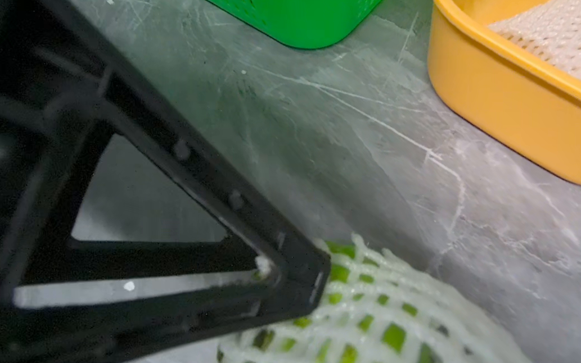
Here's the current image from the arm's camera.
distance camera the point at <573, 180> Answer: 18.0 centimeters
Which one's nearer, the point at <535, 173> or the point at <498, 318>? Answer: the point at <498, 318>
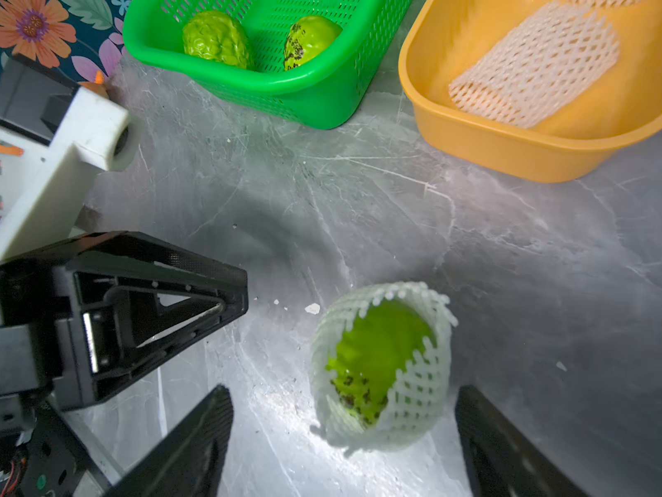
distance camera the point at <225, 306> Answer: 16.3 centimeters
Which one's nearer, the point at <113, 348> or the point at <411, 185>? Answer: the point at <113, 348>
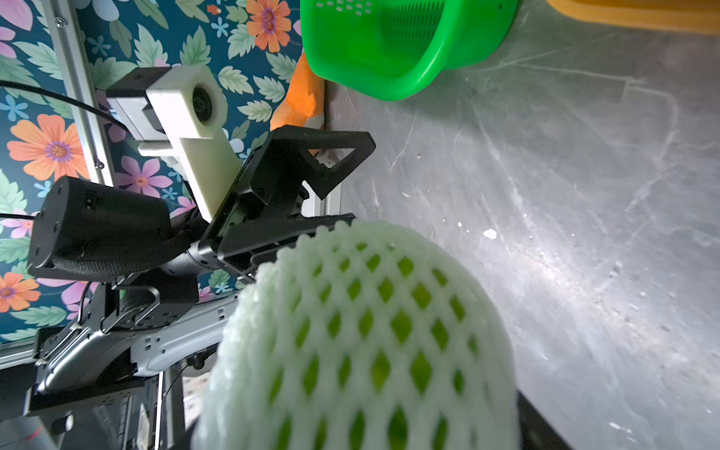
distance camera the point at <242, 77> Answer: 58.7 centimeters
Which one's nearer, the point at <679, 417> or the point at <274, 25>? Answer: the point at <679, 417>
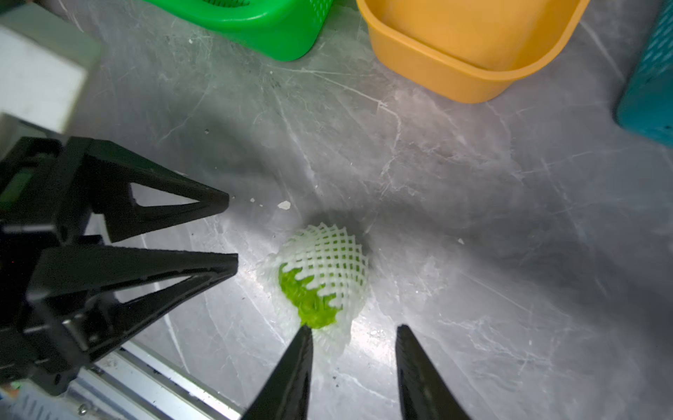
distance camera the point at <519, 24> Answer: 22.5 centimeters
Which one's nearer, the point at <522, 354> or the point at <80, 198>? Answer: the point at <80, 198>
